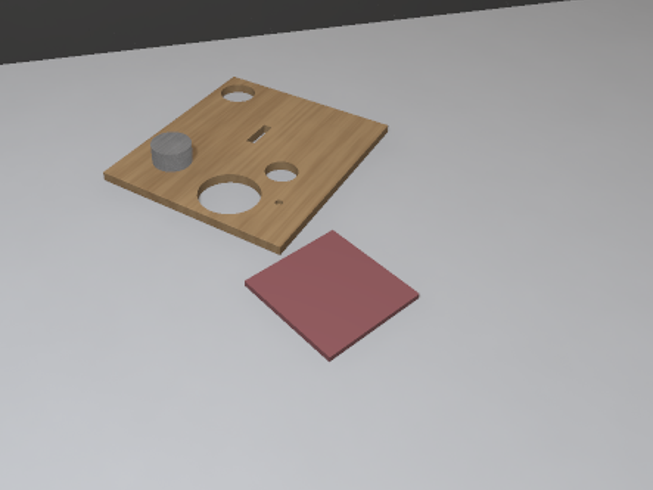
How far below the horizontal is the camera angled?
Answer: About 42 degrees
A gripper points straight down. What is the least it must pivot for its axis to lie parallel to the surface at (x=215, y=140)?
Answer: About 90 degrees
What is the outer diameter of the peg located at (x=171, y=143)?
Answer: About 0.03 m
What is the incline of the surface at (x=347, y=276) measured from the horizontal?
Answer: About 0 degrees
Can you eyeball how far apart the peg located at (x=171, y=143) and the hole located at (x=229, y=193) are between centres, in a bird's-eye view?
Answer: About 0.07 m
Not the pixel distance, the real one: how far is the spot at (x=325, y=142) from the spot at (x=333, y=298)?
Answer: About 0.18 m
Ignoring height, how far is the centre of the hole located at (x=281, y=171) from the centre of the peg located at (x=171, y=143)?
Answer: About 0.09 m
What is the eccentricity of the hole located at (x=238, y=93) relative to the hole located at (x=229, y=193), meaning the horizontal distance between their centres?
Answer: About 0.16 m
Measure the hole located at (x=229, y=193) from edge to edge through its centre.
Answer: About 0.05 m
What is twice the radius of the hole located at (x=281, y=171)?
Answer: About 0.03 m
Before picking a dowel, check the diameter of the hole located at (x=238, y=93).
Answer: About 0.03 m
